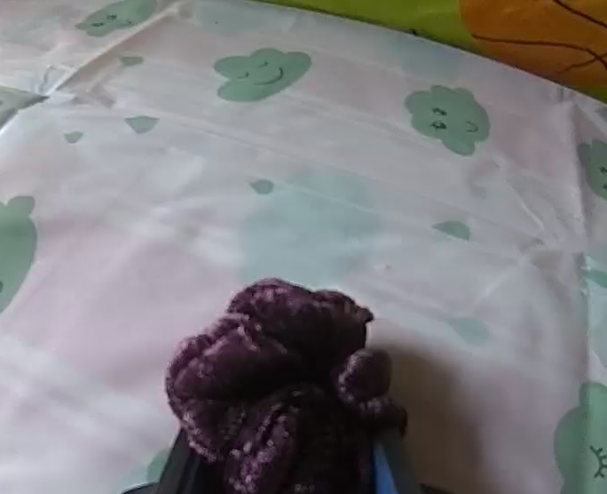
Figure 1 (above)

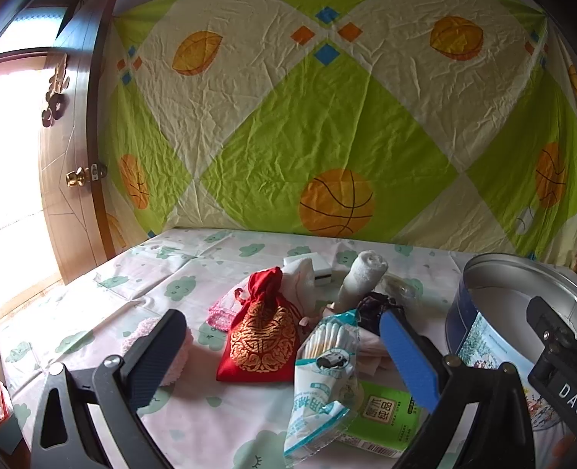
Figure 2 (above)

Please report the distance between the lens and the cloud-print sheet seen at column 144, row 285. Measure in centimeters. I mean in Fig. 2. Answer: 32.6 centimetres
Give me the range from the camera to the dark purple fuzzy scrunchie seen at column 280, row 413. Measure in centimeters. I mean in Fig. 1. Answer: 10.3 centimetres
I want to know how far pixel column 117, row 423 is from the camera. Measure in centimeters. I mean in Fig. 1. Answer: 12.7 centimetres
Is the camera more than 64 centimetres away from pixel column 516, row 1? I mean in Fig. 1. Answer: No
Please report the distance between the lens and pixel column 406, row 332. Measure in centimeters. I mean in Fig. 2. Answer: 8.3 centimetres
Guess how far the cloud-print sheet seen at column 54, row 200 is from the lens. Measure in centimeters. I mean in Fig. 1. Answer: 18.3 centimetres
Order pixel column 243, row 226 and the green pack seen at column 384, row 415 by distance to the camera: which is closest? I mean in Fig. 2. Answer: The green pack seen at column 384, row 415
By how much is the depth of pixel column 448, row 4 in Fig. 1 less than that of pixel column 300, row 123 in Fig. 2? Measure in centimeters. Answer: 12.0 centimetres
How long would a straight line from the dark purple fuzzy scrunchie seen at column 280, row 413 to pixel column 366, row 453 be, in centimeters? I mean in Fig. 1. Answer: 2.1 centimetres
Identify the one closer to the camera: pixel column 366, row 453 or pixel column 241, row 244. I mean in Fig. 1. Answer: Pixel column 366, row 453
